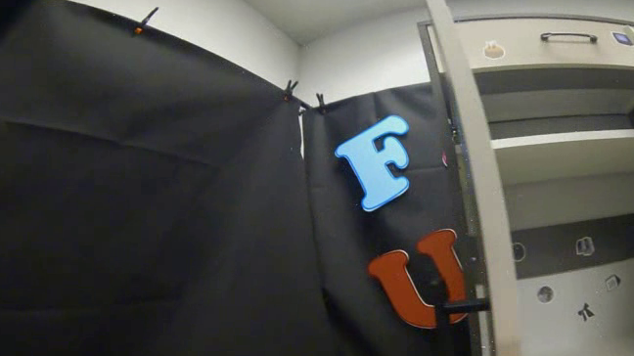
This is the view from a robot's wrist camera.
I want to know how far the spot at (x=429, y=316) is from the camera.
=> Close to 85.5cm.
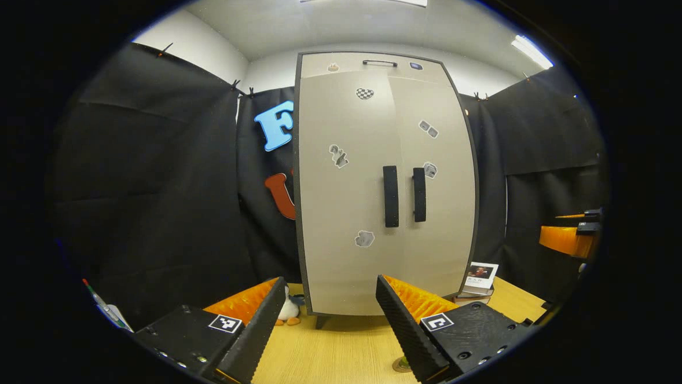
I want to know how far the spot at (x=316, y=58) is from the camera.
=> Close to 45.2cm.
